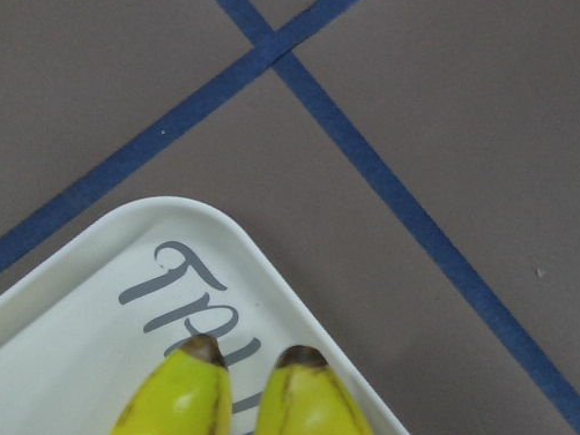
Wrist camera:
**camera-to-spot at pixel x=552, y=173 minus camera-to-spot at pixel x=86, y=392? Use mm. Number only.**
29

**What's the z-distance of the spot at pixel x=28, y=343 from the camera? Use mm. Number only.**
178

**Would you say the spot at pixel x=438, y=268 sits under 80mm away from the camera?**
No.

**I want to know how far the spot at pixel x=117, y=182 is from the camera. Use mm. Number only.**
191

**I'm wondering how far the spot at pixel x=438, y=268 is from the spot at pixel x=86, y=392. Use mm. Number only.**
131

**distance from camera to the spot at pixel x=195, y=95? Use mm. Number only.**
198

**What distance separates the spot at pixel x=381, y=331 from the spot at pixel x=28, y=343? Use mm. Number only.**
122

